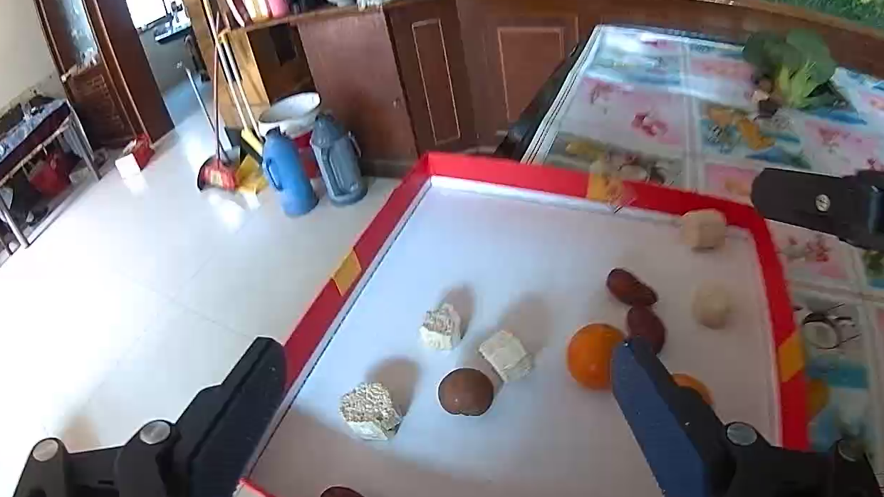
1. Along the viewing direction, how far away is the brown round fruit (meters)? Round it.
roughly 0.19 meters
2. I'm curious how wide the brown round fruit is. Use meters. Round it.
roughly 0.03 meters
